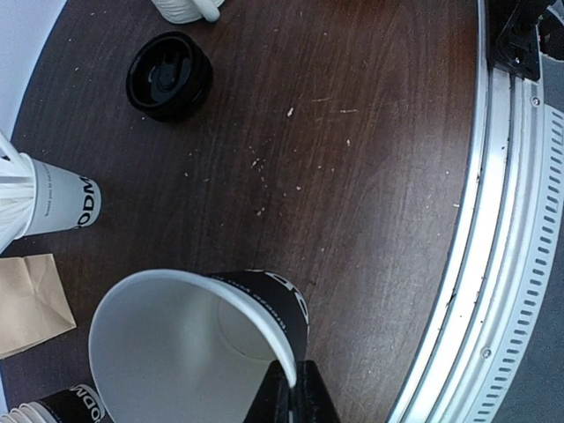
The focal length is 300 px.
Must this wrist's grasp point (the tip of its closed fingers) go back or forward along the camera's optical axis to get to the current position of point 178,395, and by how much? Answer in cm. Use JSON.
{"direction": "forward", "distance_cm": 3.1}

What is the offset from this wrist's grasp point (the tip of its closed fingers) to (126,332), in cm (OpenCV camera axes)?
(-7.1, -0.5, 1.5)

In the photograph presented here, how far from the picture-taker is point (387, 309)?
260 millimetres

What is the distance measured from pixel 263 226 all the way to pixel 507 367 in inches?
11.90

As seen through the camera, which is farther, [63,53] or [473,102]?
[63,53]

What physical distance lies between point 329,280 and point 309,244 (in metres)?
0.04

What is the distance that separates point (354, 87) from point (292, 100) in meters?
0.06

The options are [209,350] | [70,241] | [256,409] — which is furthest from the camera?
[70,241]

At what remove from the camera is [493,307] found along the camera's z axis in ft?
0.79

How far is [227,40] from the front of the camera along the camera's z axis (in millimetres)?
293

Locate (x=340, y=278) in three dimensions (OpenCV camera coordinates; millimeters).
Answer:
(47, 54, 268)

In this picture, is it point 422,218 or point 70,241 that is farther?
point 70,241

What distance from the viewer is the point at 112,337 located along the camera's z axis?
101mm

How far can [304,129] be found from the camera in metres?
0.28

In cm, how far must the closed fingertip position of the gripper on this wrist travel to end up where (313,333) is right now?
18.7

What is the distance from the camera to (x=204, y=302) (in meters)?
0.17

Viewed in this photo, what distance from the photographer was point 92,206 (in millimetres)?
298

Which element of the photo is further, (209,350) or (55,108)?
(55,108)

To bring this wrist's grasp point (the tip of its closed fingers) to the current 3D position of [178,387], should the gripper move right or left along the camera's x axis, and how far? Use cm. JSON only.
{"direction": "left", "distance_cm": 5.8}

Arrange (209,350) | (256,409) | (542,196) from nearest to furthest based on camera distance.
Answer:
(256,409) < (209,350) < (542,196)

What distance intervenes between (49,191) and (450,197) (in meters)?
0.39

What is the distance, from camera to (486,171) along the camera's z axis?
0.805 ft

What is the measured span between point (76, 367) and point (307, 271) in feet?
1.25

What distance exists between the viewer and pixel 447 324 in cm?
24.9

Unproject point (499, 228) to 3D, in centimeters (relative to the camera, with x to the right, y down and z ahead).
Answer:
(20.5, 0.8, 24.2)

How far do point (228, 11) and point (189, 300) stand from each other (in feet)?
1.08

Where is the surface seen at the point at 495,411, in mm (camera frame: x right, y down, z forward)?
(233, 217, 231)
